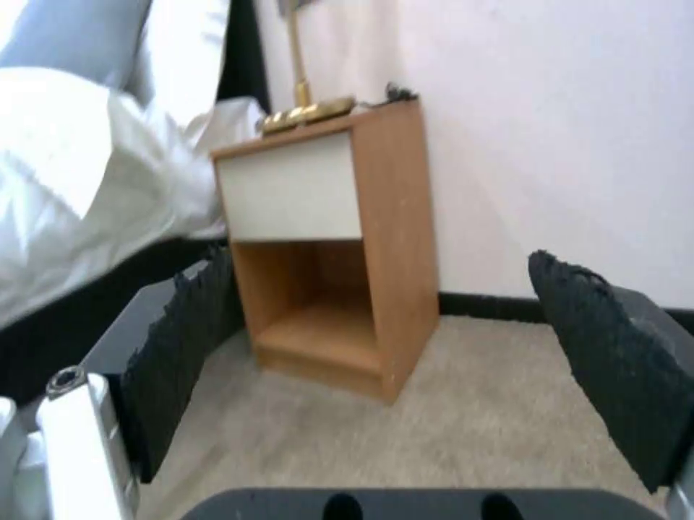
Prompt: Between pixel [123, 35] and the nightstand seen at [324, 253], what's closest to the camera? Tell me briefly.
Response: Pixel [123, 35], by the look of it.

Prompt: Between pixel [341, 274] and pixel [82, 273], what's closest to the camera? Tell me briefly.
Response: Pixel [82, 273], by the look of it.

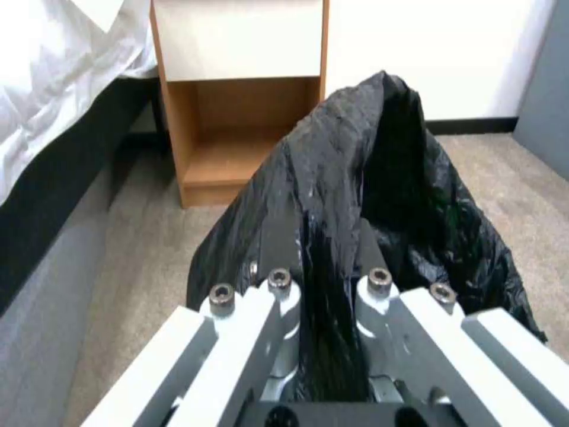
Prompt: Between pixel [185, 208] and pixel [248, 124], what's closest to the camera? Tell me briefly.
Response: Pixel [185, 208], by the look of it.

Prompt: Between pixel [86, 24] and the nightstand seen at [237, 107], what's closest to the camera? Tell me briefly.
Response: Pixel [86, 24], by the look of it.

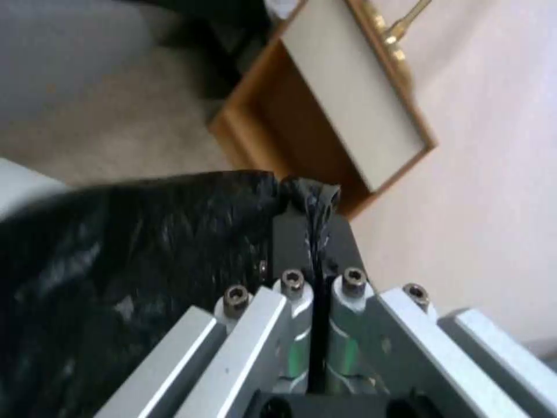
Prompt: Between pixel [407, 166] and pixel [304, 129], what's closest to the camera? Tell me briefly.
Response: Pixel [407, 166], by the look of it.

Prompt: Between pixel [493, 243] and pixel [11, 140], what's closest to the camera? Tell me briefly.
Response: Pixel [11, 140], by the look of it.

